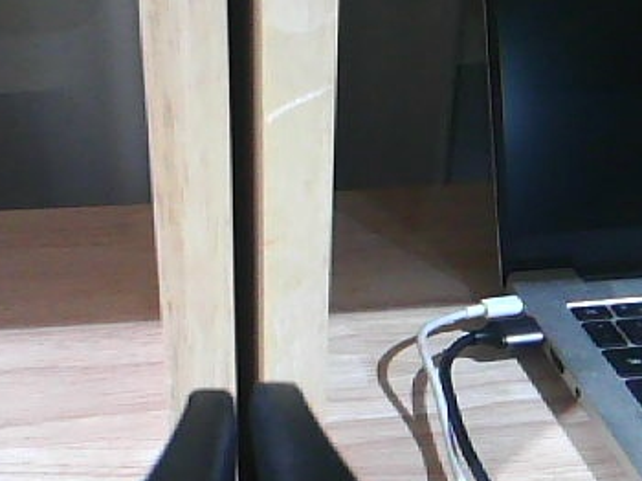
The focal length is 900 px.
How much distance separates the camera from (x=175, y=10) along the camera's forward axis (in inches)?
6.82

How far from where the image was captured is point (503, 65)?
43.3cm

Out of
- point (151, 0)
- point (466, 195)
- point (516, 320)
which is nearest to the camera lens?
point (151, 0)

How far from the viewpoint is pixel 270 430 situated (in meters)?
0.102

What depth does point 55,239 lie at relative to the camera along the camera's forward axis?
1.581ft

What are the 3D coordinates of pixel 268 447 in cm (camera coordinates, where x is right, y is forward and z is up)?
(-0.6, 9.8, -2.2)

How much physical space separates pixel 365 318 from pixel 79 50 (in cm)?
28.1

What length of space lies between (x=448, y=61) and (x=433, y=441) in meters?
0.324

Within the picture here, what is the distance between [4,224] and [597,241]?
31.2cm

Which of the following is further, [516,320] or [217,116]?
[516,320]

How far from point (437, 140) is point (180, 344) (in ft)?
1.510

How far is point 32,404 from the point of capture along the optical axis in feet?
1.188

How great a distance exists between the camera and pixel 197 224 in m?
0.192

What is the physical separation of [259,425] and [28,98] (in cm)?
53.1

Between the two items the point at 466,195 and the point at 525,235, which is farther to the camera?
the point at 466,195

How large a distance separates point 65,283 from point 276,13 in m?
0.300

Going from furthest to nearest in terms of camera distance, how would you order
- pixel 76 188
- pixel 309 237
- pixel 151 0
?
pixel 76 188, pixel 309 237, pixel 151 0

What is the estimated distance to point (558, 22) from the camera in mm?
435

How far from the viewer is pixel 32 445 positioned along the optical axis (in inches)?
13.49

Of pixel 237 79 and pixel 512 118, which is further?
pixel 512 118

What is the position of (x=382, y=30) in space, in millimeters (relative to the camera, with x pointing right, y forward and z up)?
(40, 592, 137)

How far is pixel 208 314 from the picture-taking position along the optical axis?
0.656ft

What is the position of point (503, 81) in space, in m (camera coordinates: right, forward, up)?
(0.085, 0.434, 0.075)
